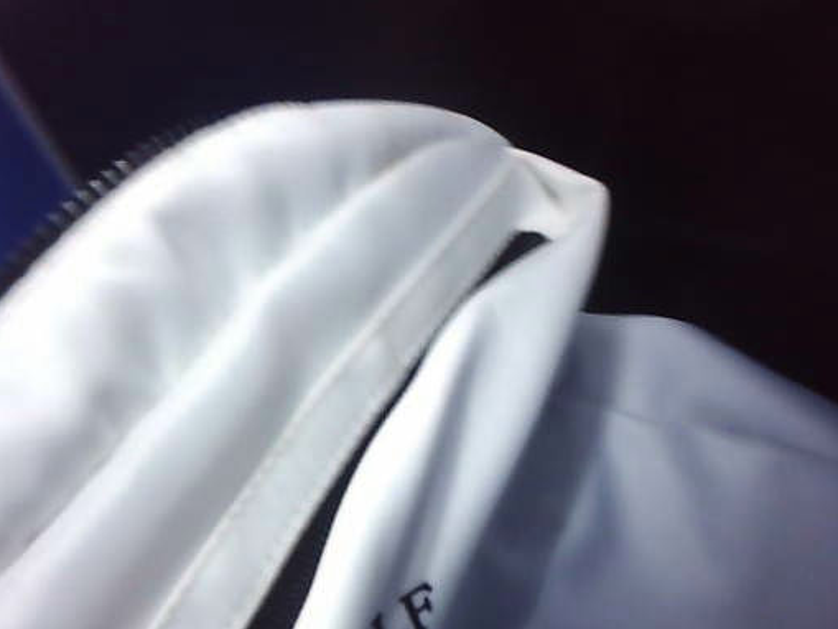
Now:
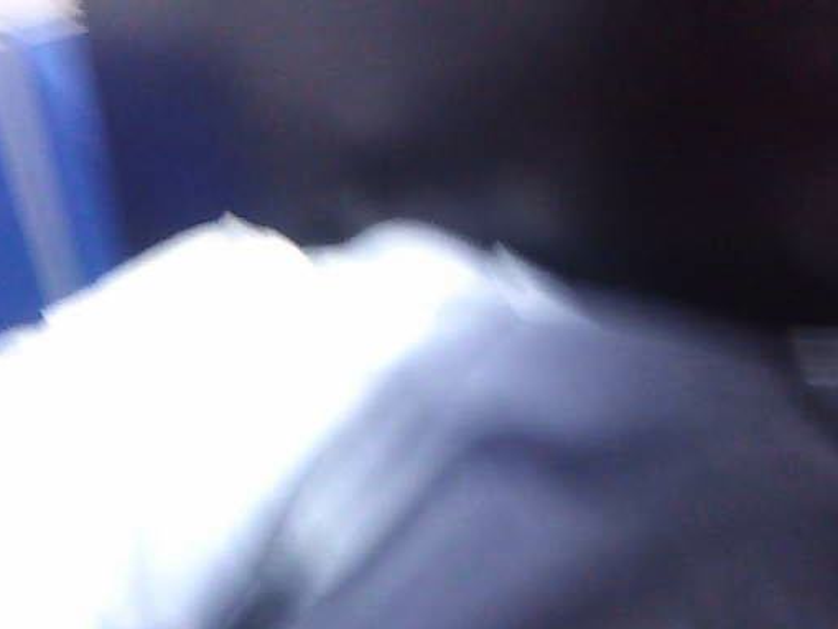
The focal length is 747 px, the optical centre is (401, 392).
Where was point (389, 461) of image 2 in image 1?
out of view
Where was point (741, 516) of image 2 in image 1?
out of view
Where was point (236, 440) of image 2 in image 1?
out of view
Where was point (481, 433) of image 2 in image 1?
out of view
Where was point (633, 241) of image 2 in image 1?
out of view
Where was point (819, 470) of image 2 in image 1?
out of view
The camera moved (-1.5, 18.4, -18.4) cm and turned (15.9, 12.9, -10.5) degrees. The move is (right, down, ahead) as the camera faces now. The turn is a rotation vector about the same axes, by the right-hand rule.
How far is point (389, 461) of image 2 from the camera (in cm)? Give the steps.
Same point in image 1: out of view, so can't triangulate
Depth by eye: about 30.0 cm
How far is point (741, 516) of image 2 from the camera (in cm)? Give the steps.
Same point in image 1: out of view, so can't triangulate
Depth by eye: about 26.7 cm
